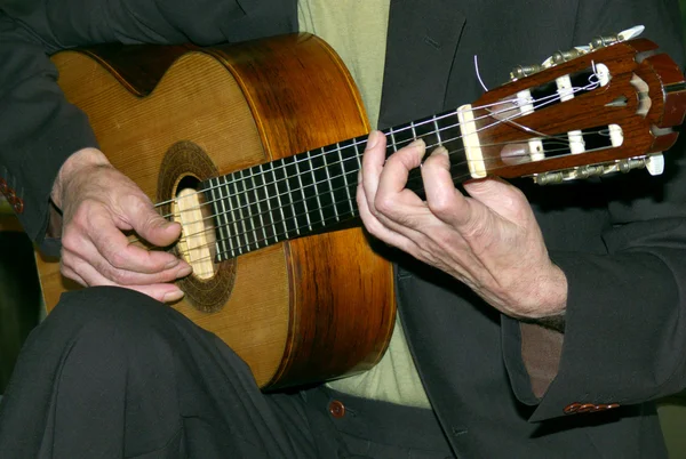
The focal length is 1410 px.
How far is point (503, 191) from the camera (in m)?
0.916
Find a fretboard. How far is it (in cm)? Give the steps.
Pixel: (309, 188)
Endpoints: (215, 227), (457, 127)
Span in pixels = sqrt((457 - 215)^2 + (227 - 127)^2) = 262 px
Physical span ≈ 19.5 cm
Depth = focal length * physical span / span in pixels = 1410 * 19.5 / 262 = 104.9 cm
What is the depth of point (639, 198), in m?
0.963
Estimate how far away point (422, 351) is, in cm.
105.3
